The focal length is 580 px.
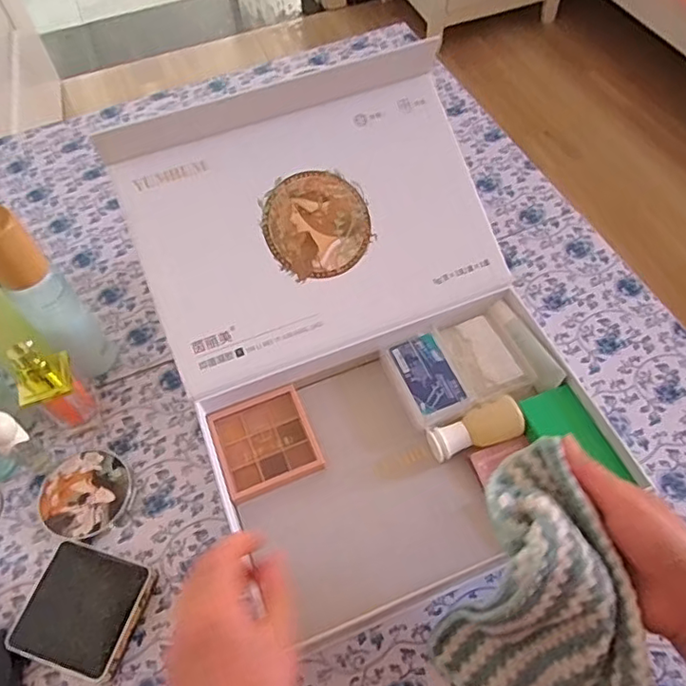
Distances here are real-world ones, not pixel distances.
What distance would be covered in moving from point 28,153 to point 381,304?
1.630 ft

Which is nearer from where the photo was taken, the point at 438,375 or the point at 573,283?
the point at 438,375

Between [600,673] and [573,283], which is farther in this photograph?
[573,283]

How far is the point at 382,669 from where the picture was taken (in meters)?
0.387

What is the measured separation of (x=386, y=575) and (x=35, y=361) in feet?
0.978

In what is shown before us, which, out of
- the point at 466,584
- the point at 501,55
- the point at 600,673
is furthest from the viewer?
the point at 501,55

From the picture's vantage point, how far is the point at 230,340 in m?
0.461

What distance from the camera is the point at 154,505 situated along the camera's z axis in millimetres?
453

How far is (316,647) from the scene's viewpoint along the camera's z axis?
0.395 metres

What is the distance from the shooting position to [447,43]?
180.9cm

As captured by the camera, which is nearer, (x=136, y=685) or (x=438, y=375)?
(x=136, y=685)

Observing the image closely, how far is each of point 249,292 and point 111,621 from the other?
0.834 ft

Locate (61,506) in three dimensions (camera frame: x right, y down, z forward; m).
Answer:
(-0.215, 0.125, 0.442)

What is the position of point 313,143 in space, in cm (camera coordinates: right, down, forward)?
(-2.5, -16.8, 48.9)

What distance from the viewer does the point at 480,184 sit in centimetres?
63.3

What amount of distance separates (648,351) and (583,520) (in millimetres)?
245

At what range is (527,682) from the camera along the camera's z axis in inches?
14.09

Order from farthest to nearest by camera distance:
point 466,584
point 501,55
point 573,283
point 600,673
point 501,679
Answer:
point 501,55
point 573,283
point 466,584
point 501,679
point 600,673

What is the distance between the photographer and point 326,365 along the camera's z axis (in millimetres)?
489

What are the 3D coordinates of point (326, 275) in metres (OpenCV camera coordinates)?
(-0.014, -0.056, 0.478)

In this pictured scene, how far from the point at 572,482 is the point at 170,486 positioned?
30.0cm

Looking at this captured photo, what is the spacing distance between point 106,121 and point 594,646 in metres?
0.741

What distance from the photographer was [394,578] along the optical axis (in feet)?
1.377
